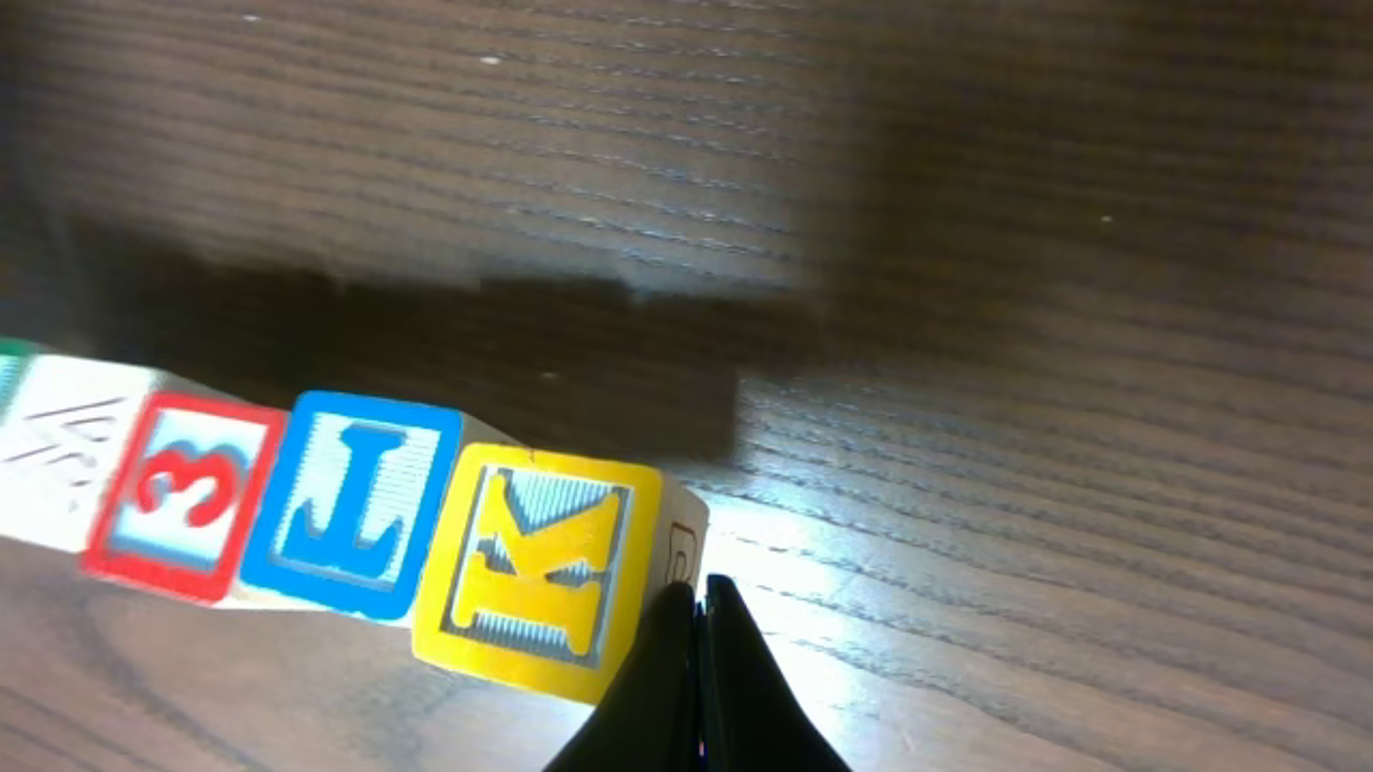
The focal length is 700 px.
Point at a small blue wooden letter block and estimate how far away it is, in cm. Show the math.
Position in the image: (340, 537)
Opposite edges: (321, 603), (380, 400)
Size in the image = sqrt((380 - 321)^2 + (603 - 400)^2) = 211 px
Real size: about 2.9 cm
Distance from the camera = focal length * real size / size in the image = 700 * 2.9 / 211 = 9.6 cm
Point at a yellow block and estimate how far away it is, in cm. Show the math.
Position in the image: (554, 554)
Opposite edges: (531, 687), (588, 460)
Size in the image = sqrt((588 - 531)^2 + (687 - 460)^2) = 234 px
Real size: about 2.8 cm
Distance from the camera = focal length * real size / size in the image = 700 * 2.8 / 234 = 8.4 cm
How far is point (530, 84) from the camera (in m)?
0.121
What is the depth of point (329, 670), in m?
0.166
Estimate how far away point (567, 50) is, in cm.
11.8
